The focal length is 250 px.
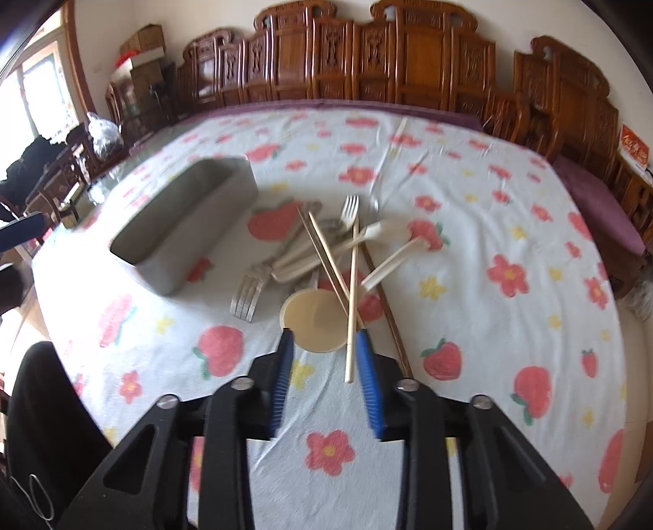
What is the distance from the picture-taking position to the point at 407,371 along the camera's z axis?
6.87 inches

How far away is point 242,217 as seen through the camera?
309 mm

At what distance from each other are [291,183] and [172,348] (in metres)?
0.269

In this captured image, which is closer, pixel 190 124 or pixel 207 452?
pixel 207 452

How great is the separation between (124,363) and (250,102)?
5.253 feet

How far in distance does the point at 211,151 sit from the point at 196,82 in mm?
1523

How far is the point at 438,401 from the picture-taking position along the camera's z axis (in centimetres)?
6.7

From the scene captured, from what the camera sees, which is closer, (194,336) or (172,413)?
(172,413)

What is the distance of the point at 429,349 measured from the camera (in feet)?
0.603

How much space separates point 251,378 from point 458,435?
0.075 m

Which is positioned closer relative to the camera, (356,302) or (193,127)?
(356,302)

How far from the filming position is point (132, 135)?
1165mm

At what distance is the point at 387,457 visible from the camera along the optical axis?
0.448ft

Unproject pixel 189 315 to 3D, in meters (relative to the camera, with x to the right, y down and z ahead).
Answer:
(-0.135, 0.040, 0.222)

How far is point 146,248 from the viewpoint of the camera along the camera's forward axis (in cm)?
29.0

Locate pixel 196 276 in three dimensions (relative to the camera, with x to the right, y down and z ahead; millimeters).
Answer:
(-143, 1, 253)

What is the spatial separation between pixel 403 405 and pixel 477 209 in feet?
1.015

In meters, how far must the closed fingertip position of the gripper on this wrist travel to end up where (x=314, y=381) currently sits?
0.066

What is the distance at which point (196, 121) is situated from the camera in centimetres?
122.6

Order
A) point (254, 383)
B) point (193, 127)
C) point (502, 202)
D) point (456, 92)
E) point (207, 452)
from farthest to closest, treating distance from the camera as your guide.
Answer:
point (456, 92) > point (193, 127) > point (502, 202) > point (254, 383) > point (207, 452)

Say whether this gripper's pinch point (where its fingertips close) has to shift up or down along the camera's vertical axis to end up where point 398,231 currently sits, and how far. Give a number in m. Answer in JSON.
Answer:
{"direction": "up", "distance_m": 0.085}

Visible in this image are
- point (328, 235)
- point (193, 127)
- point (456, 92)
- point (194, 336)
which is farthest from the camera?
point (456, 92)

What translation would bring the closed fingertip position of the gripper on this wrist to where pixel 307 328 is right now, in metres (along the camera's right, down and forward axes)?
(-0.014, 0.003, 0.053)

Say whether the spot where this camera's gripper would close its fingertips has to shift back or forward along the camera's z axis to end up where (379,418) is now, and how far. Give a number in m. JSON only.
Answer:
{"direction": "back", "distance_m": 0.061}

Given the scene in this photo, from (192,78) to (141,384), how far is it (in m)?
2.052

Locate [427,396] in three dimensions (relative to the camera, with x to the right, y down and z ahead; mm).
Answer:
(33, 39, 69)

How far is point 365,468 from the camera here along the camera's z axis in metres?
0.133
